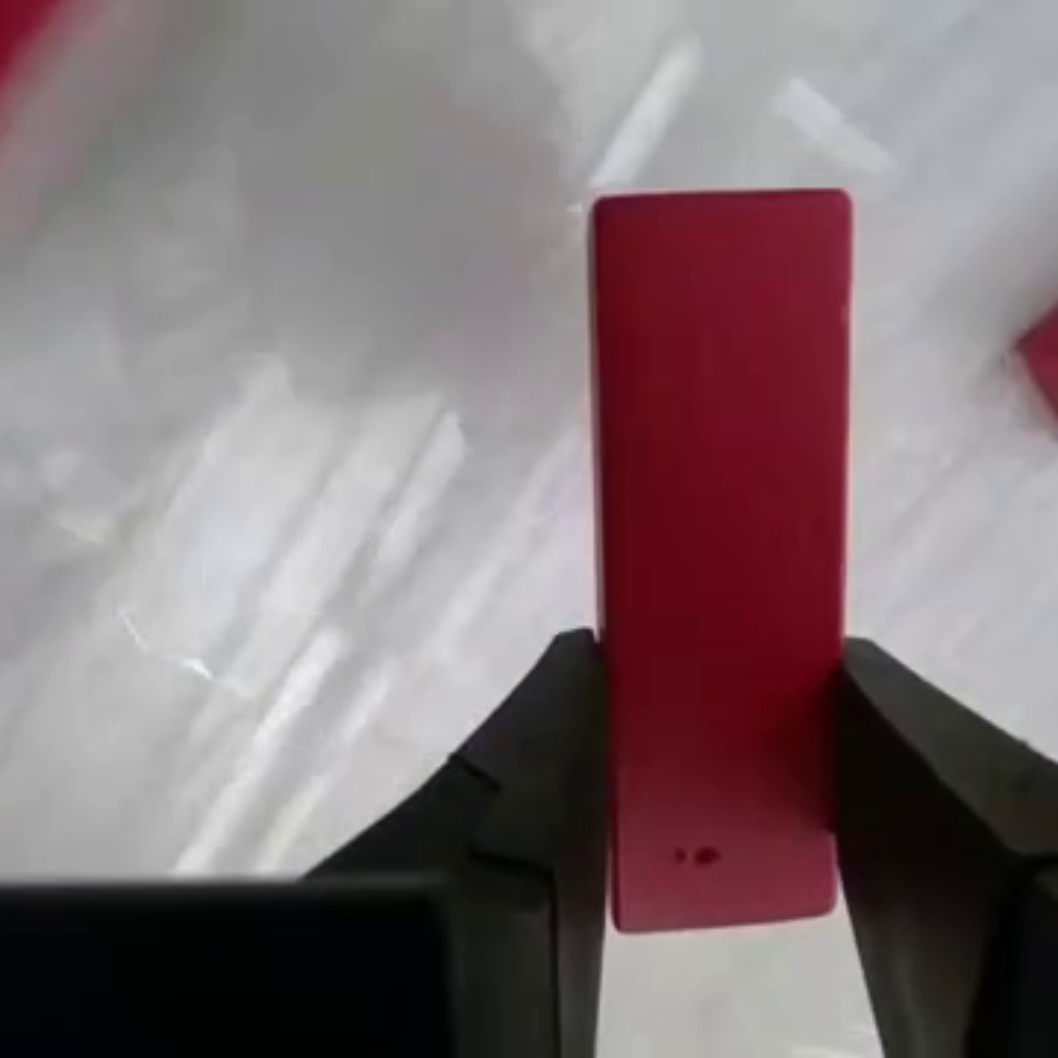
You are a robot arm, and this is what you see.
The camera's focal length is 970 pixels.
Operator: How far from the camera would you say the long red studded plastic bar is?
Robot: 9.2 centimetres, roughly.
Operator: Teleop here, how wide is the long red studded plastic bar so I can set the jaws?
Robot: Just about 2.4 centimetres.
Operator: The long red studded plastic bar — how long is it?
Robot: It's about 7.3 centimetres long.
